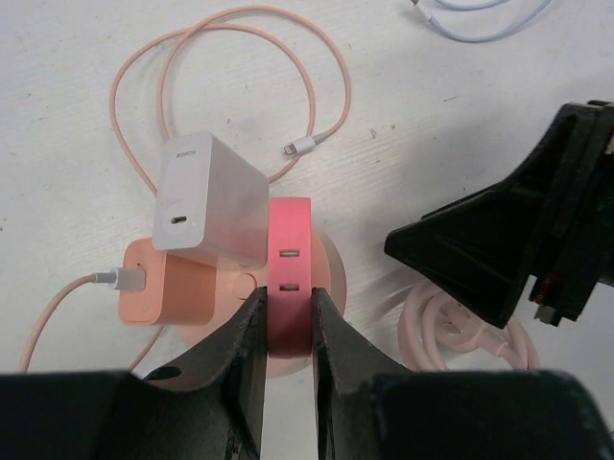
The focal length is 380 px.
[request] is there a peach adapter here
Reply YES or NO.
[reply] YES.
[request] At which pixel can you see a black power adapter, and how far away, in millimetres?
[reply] Not found.
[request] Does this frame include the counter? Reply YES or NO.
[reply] YES.
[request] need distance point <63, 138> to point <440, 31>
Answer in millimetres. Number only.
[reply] 275
